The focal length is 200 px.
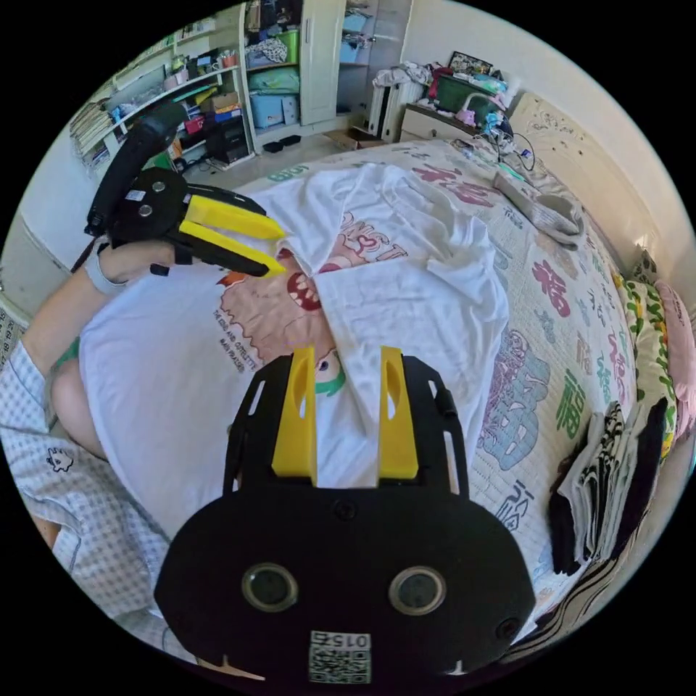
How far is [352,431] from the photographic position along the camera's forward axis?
17.9 centimetres

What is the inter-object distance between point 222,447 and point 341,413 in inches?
4.88

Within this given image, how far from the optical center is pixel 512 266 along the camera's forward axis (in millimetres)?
259

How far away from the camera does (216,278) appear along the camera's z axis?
0.715ft

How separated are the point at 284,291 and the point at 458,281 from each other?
0.709 ft

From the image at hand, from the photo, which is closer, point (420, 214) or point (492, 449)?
point (492, 449)

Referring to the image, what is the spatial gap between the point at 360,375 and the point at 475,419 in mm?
133

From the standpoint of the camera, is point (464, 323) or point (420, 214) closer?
point (464, 323)

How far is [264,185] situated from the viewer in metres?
0.284

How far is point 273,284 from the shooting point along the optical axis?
21.8cm

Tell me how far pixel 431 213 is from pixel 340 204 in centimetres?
14.8

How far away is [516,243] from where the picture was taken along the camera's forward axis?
284 mm

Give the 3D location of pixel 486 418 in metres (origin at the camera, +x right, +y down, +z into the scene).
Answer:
(0.153, 0.072, 0.184)

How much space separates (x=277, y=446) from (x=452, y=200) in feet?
1.502

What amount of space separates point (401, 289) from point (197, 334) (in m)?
0.239

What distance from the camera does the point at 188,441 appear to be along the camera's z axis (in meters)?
0.161

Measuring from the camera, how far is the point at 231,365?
0.620ft

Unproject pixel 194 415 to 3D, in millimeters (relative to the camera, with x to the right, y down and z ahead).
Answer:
(-158, 65, 170)

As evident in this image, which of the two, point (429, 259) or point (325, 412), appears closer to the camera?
point (325, 412)

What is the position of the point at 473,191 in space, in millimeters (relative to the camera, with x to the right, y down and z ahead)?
(297, -376, 333)

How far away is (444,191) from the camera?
30.7cm
